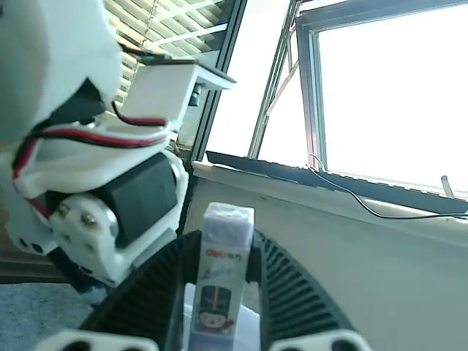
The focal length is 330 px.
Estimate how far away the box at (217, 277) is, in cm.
11.7
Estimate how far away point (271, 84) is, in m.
0.844
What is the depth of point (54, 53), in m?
0.094
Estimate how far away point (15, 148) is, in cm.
11.1
